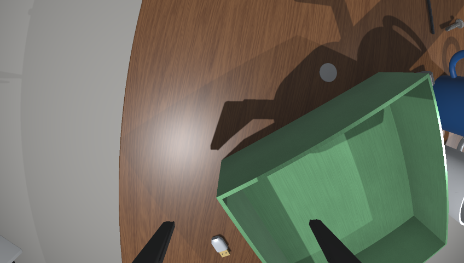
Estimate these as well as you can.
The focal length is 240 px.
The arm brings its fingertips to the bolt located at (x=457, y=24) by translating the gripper 0.325 m to the right, 0.210 m up and 0.088 m forward.
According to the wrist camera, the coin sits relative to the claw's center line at 0.114 m up.
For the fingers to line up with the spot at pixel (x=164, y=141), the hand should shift 0.082 m to the left.
